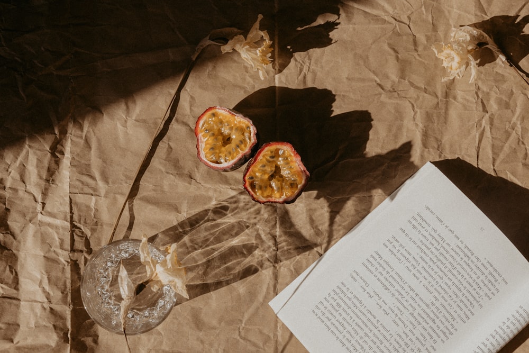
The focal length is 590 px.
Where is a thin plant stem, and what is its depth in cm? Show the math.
Position in the image: (160, 131)
Edges: (109, 242), (216, 39)
Size in pixels = √((216 - 109)² + (242 - 39)²) = 229 px
Physical size ≈ 20.3 cm
Depth = focal length · physical size / size in pixels = 590 · 20.3 / 229 = 52.3 cm
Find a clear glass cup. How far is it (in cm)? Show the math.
Position in the image: (110, 294)
Edges: (97, 253), (152, 328)
Size in pixels = √((152 - 97)² + (328 - 253)²) = 93 px
Physical size ≈ 8.0 cm
Depth = focal length · physical size / size in pixels = 590 · 8.0 / 93 = 50.8 cm
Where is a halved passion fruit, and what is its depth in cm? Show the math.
Position in the image: (275, 174)
Edges: (249, 193), (299, 156)
Size in pixels = √((299 - 249)² + (193 - 156)²) = 62 px
Physical size ≈ 5.1 cm
Depth = focal length · physical size / size in pixels = 590 · 5.1 / 62 = 48.5 cm
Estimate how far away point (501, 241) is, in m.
0.497
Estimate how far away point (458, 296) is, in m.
0.504
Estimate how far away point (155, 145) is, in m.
0.524
